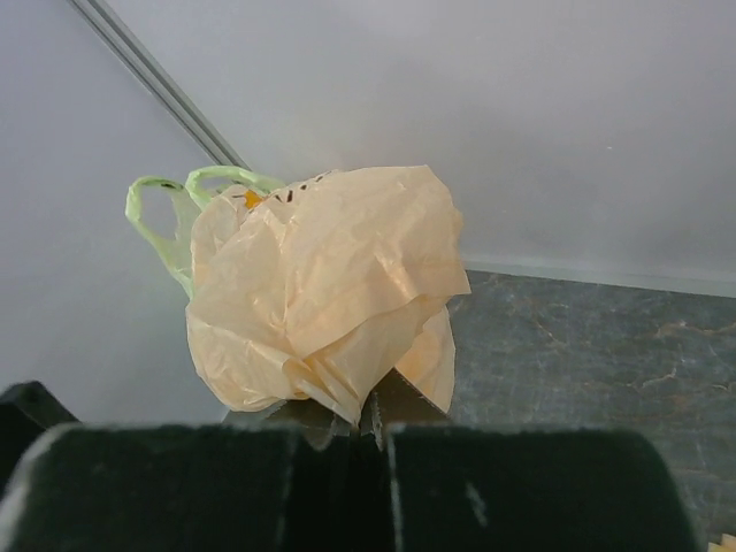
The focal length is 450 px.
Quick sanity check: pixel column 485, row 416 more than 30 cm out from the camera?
yep
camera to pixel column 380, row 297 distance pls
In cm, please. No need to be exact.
10 cm
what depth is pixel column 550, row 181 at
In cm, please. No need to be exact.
53 cm
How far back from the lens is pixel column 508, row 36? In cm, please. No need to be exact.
41 cm
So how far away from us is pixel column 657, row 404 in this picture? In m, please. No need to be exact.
0.47 m
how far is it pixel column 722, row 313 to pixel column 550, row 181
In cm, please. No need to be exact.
24 cm
